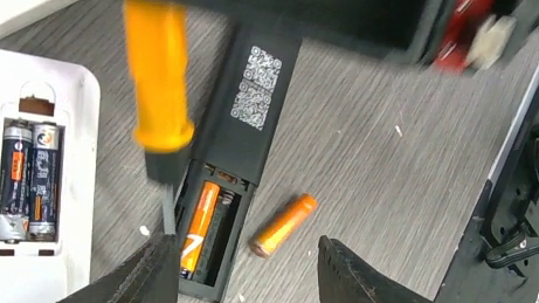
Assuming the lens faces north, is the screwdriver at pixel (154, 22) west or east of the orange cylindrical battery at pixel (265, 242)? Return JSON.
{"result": "west"}
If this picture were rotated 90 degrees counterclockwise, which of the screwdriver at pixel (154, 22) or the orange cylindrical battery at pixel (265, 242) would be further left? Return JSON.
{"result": "the screwdriver"}
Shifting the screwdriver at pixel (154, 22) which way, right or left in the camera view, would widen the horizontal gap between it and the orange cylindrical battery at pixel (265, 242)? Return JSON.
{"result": "left"}
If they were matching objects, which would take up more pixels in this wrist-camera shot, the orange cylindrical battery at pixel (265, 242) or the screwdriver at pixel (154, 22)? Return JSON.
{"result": "the screwdriver"}
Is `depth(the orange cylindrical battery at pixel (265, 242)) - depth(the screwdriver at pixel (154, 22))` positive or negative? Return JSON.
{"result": "positive"}
